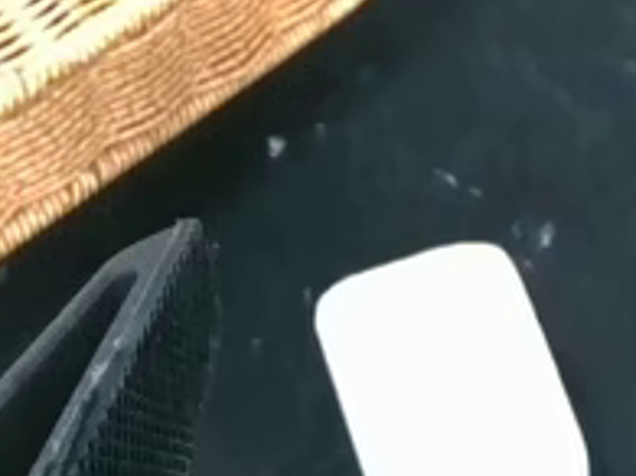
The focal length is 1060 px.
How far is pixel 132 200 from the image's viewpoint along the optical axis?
0.339 m

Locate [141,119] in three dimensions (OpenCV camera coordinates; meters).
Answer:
(-0.050, -0.035, 0.328)

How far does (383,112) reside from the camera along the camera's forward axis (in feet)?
1.149

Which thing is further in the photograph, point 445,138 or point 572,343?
point 445,138

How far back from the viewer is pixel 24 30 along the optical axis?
35.8cm

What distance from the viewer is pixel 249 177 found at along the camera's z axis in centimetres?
34.1

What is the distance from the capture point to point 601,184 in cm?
33.8

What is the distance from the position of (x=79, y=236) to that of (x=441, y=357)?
117 mm

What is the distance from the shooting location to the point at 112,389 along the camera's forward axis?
0.100m

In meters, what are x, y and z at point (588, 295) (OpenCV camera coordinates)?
(0.085, 0.018, 0.322)

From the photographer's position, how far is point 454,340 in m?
0.295

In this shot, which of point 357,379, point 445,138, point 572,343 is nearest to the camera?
point 357,379

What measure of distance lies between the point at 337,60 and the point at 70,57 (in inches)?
4.06

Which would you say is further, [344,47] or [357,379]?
[344,47]

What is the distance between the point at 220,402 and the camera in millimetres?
312

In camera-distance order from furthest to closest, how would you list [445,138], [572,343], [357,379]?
[445,138]
[572,343]
[357,379]

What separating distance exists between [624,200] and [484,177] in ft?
0.153

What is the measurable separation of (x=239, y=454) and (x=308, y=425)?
21 mm

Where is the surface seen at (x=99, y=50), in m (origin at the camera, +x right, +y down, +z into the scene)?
(-0.054, -0.048, 0.287)

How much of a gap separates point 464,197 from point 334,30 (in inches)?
2.95

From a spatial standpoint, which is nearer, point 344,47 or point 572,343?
point 572,343

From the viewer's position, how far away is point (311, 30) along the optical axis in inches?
14.07
